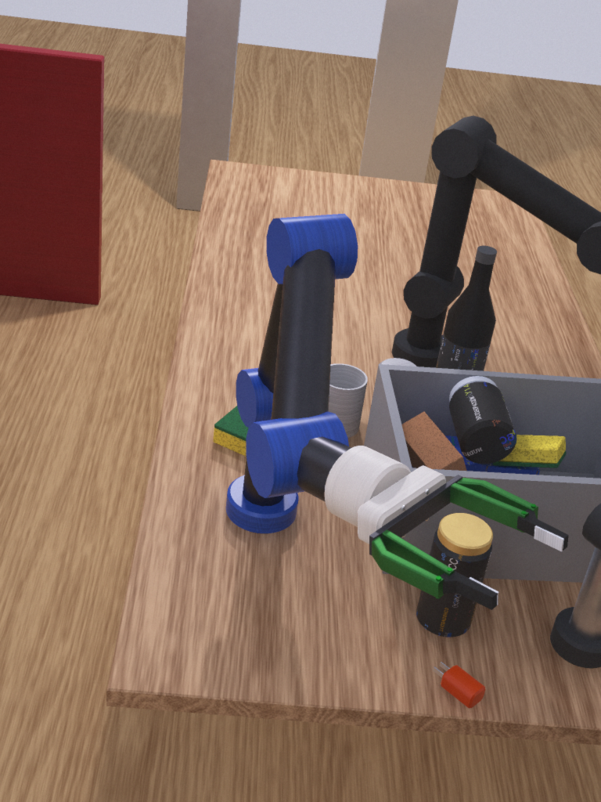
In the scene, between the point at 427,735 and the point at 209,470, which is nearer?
the point at 209,470

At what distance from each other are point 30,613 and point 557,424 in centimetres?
113.3

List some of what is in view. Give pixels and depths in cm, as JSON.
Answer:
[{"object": "charger", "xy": [461, 684], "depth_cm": 128.1}, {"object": "jar", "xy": [468, 558], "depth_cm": 130.1}]

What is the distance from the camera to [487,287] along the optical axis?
1666 mm

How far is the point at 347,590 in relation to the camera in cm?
142.8

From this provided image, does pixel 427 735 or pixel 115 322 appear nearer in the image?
pixel 427 735

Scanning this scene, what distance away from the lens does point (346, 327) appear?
2010mm

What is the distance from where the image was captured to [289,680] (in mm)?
1289

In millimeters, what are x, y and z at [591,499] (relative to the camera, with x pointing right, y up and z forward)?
(377, -127, 1411)

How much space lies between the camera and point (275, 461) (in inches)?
41.54

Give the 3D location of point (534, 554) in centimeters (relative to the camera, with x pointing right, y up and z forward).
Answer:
(31.4, -20.6, 146.0)

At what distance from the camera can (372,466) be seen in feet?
3.328

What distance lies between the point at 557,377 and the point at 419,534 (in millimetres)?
359

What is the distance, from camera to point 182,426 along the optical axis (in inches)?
66.59

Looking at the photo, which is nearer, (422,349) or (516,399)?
(516,399)

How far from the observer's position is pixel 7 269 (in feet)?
10.341

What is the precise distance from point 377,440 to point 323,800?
2.359 ft

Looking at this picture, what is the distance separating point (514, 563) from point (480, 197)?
135.4 cm
